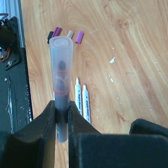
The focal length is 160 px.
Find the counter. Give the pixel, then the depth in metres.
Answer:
(137,36), 0.328 metres

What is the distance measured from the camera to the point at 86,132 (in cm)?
7.9

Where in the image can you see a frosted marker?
(61,68)

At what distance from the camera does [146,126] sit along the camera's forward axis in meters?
0.26

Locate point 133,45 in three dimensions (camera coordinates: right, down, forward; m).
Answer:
(0.097, -0.076, 0.325)

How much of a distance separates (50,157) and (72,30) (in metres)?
0.37

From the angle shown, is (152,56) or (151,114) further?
(152,56)

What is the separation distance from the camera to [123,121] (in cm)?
29.3

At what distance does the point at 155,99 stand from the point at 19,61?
1.233 ft

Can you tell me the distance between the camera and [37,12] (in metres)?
0.50

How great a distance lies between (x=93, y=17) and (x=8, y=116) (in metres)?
0.34

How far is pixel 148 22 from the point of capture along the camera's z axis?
1.068 ft

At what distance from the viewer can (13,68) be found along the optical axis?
47.3 cm

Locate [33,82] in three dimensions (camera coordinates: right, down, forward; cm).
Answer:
(-13.7, -0.4, 42.1)

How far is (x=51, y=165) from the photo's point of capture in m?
0.09

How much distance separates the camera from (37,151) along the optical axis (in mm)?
51

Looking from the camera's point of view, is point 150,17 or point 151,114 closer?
point 151,114

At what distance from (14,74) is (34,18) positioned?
193 millimetres

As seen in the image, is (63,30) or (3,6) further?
(3,6)
